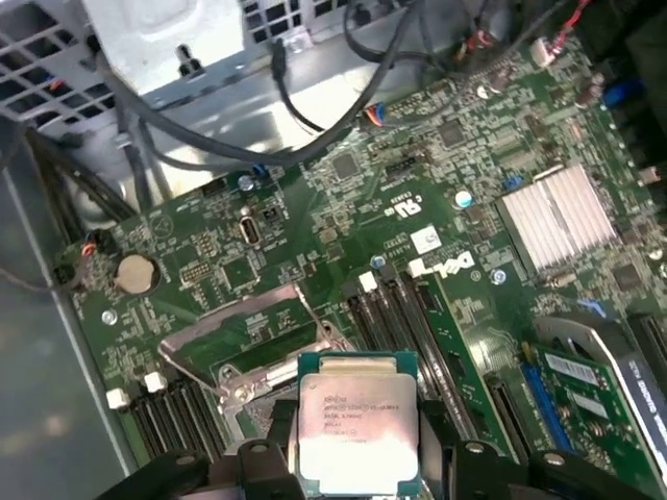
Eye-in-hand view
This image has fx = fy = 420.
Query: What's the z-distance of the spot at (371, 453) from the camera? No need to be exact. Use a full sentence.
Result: The range from the camera to the spot at (371, 453) is 15 cm.
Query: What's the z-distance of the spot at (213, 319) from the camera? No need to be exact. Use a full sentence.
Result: The range from the camera to the spot at (213, 319) is 22 cm.
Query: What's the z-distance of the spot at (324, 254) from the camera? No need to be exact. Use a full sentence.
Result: The range from the camera to the spot at (324, 254) is 22 cm.
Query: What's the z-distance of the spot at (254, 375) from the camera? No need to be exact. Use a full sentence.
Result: The range from the camera to the spot at (254, 375) is 20 cm.
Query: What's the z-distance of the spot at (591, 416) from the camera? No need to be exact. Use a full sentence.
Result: The range from the camera to the spot at (591, 416) is 16 cm.
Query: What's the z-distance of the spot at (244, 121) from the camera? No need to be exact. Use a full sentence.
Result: The range from the camera to the spot at (244, 121) is 23 cm.
